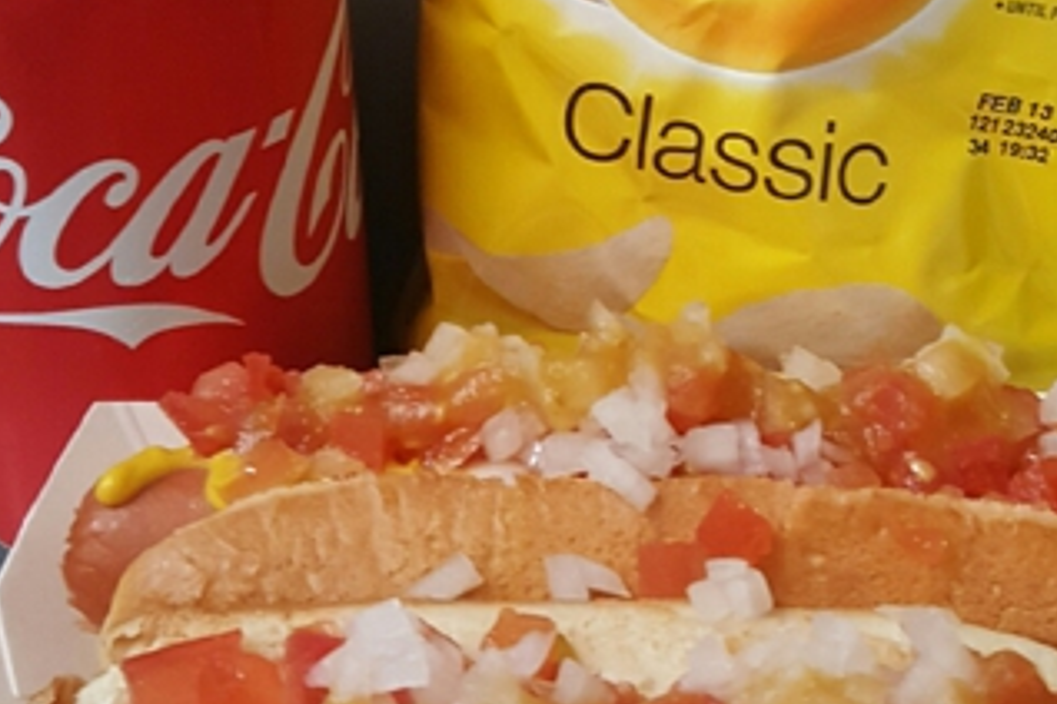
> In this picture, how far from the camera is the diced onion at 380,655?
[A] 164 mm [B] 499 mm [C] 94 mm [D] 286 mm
D
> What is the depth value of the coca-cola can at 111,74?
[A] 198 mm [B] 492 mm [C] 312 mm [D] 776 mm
C
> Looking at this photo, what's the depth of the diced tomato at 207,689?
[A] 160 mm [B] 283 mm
B
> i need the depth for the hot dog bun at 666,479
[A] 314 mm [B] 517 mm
A
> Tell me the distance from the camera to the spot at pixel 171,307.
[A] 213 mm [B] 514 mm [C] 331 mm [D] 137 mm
C
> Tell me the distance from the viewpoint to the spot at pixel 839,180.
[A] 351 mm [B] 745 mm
A
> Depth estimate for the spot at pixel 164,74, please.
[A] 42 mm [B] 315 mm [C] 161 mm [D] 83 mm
B
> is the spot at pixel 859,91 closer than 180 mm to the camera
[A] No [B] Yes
A
